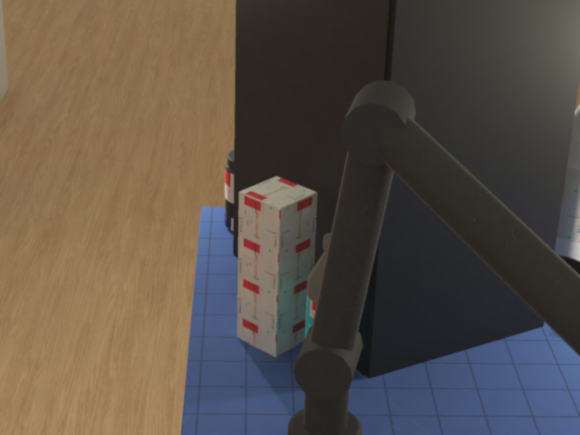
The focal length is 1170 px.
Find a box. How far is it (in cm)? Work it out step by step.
Position in the image: (275, 263)
Endpoints: (270, 354), (278, 177)
Size in pixels = √((278 - 270)² + (354 - 177)²) = 177 px
Physical size ≈ 21.9 cm
Distance from the camera = focal length × physical size / size in pixels = 1170 × 21.9 / 177 = 144.8 cm
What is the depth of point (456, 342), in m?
1.45
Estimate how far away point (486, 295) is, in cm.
144.1
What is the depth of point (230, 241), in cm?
170.8
